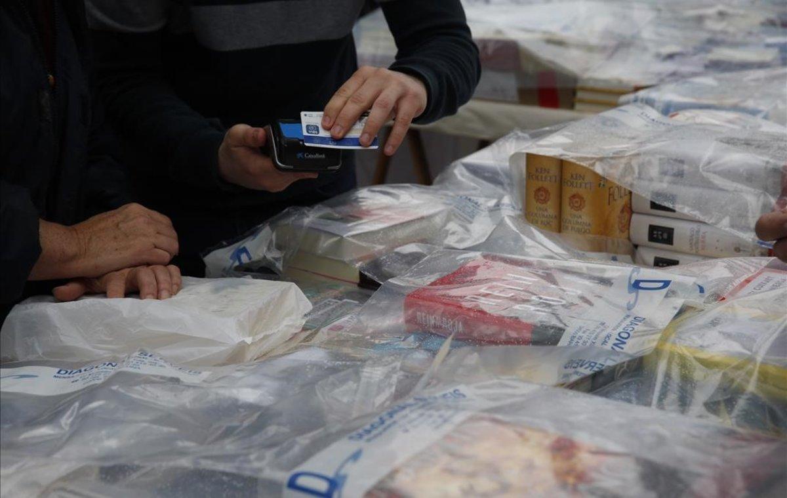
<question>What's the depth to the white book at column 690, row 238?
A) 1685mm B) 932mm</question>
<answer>A) 1685mm</answer>
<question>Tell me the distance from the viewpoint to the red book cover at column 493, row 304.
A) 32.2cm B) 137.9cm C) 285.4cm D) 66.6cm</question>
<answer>B) 137.9cm</answer>
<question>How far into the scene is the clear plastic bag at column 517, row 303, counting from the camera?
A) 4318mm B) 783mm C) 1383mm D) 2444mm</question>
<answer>C) 1383mm</answer>
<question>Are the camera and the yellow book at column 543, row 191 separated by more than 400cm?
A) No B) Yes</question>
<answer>A) No</answer>
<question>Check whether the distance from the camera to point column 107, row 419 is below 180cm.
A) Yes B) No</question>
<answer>A) Yes</answer>
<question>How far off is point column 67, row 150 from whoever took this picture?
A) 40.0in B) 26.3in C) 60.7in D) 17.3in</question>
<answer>C) 60.7in</answer>
